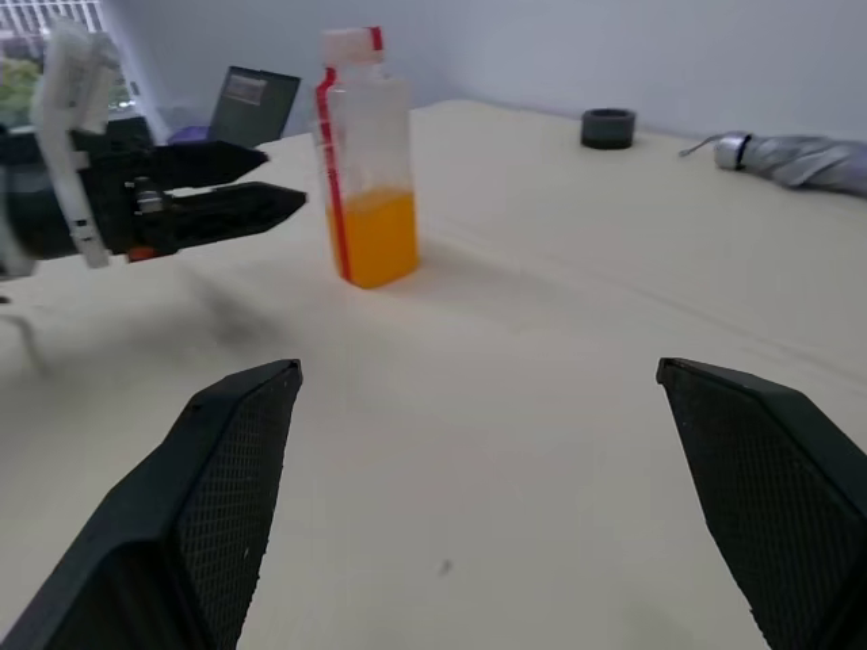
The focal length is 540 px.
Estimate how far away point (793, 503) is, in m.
0.067
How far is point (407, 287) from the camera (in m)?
0.376
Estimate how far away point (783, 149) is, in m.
0.498
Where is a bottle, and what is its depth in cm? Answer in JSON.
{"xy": [370, 150], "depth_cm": 35.1}
